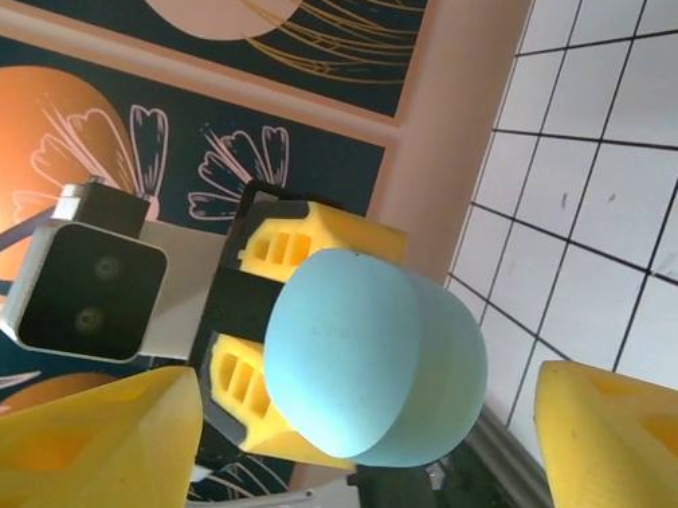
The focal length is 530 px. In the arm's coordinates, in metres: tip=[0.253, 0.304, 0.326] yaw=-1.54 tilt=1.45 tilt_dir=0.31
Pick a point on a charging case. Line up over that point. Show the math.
Charging case: at (371, 356)
Spot straight below the gripper: (409, 398)
Offset right in the picture ≈ -0.003 m
Offset up in the picture ≈ 0.009 m
Picture right, in the arm's axes = (cos(yaw), sin(yaw)) = (cos(-1.54), sin(-1.54)) = (0.031, -1.000)
Picture up, in the arm's axes = (-sin(yaw), cos(yaw)) = (1.000, 0.031)
Move = offset right * picture right + offset up * picture up = -0.003 * (0.031, -1.000) + 0.009 * (1.000, 0.031) = (0.009, 0.003) m
Target = tip + move = (0.253, 0.304) + (0.009, 0.003) = (0.262, 0.307) m
Length of the move = sqrt(0.009^2 + 0.003^2) = 0.009 m
Lined up before the move (within 0.02 m)? 0.009 < 0.02, so yes
